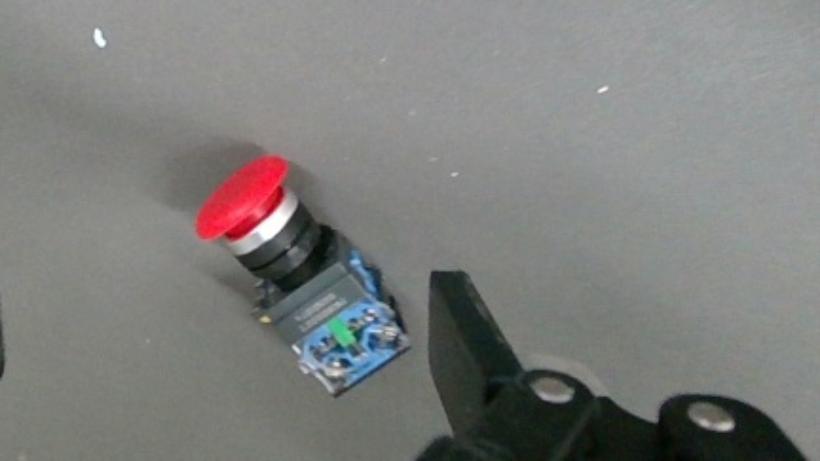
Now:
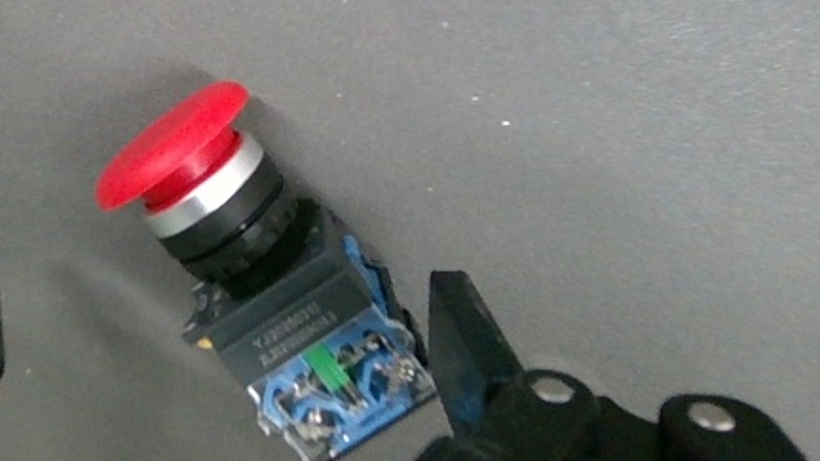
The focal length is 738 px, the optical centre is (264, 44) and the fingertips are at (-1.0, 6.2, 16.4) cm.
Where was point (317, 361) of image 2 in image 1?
[335, 328]
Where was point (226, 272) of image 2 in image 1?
[277, 275]
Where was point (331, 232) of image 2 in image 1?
[342, 248]
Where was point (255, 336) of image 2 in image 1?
[296, 314]
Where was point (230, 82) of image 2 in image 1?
[276, 155]
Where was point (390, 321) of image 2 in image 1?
[379, 303]
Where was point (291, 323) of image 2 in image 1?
[318, 305]
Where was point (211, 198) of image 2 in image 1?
[268, 231]
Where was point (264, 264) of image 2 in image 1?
[301, 270]
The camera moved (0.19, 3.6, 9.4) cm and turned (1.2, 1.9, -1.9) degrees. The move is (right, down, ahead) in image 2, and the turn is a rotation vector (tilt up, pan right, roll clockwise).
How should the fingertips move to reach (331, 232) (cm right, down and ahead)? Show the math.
In image 1: (342, 248)
Lens distortion: small
Corrected for the turn = (342, 248) rotated by (-1.2, -1.9, 1.9) degrees = (311, 266)
Disparity in y = 266 - 232 = 34 px
Pixels from centre = 266 - 44 = 222 px
Depth = (focal length * move down - pixels from centre * move ahead) / disparity = (738 * 3.6 - 222 * 9.4) / 34 = (2656.8 - 2086.8) / 34 = 570 / 34 = 16.8 cm
Right of the camera = (x - centre x) * depth / focal length = (331 - 264) * 16.8 / 738 = 1.5 cm
Down from the camera = (y - centre y) * depth / focal length = (232 - 44) * 16.8 / 738 = 4.3 cm
Offset = (right, down, depth) - fingertips = (1.5, 4.3, 16.8) - (-1.0, 6.2, 16.4) = (2.5, -1.9, 0.4) cm
Between the fingers? no
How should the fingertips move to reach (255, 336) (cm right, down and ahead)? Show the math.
In image 1: (296, 314)
Lens distortion: small
Corrected for the turn = (296, 314) rotated by (-1.2, -1.9, 1.9) degrees = (262, 332)
Disparity in x = 262 - 255 = 7 px, too small to triangulate
Depth ~ 15.0 cm
Right of the camera = (x - centre x) * depth / focal length = (255 - 264) * 15.0 / 738 = -0.2 cm
Down from the camera = (y - centre y) * depth / focal length = (336 - 44) * 15.0 / 738 = 5.9 cm
Offset = (right, down, depth) - fingertips = (-0.2, 5.9, 15.0) - (-1.0, 6.2, 16.4) = (0.8, -0.3, -1.4) cm
Between the fingers? yes
